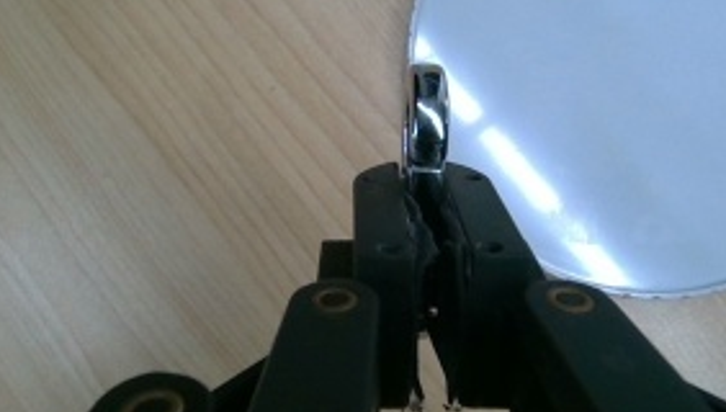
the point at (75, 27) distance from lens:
22 centimeters.
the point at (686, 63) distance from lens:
20 centimeters.
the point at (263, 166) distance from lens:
21 centimeters.
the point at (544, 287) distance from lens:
7 centimeters.
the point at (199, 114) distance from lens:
21 centimeters.
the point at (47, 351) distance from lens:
21 centimeters.
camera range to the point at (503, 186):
20 centimeters.
